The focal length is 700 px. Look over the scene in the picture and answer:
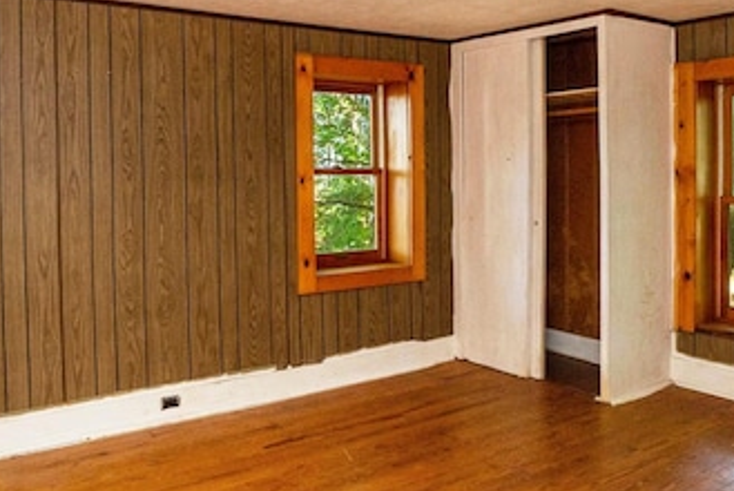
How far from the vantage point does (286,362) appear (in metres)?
4.57

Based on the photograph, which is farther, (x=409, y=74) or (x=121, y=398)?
(x=409, y=74)

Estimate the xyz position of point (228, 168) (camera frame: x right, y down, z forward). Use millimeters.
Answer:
(-850, -478, 4224)

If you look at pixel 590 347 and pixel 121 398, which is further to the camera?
pixel 590 347

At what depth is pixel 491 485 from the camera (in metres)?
3.40

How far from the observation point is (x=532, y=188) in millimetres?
4827

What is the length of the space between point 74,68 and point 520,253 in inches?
122

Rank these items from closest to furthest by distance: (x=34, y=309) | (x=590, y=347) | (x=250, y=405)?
1. (x=34, y=309)
2. (x=250, y=405)
3. (x=590, y=347)

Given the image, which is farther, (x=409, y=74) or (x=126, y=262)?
(x=409, y=74)

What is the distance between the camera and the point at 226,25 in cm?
410

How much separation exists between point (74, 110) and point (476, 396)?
9.70 ft

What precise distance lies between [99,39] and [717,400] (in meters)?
4.23

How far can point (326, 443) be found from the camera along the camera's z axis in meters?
3.84

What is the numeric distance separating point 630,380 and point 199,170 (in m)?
2.92

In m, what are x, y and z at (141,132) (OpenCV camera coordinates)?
(-1.28, -0.64, 3.87)

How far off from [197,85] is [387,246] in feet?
6.25

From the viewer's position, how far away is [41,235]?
3.62m

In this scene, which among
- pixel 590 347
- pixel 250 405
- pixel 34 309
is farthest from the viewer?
pixel 590 347

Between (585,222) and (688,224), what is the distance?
38.3 inches

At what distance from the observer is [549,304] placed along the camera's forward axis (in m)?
5.95

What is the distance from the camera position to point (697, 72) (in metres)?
4.52

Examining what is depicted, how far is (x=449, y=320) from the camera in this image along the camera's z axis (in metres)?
5.41

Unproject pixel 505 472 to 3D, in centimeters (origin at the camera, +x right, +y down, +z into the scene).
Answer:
(64, 104, 354)
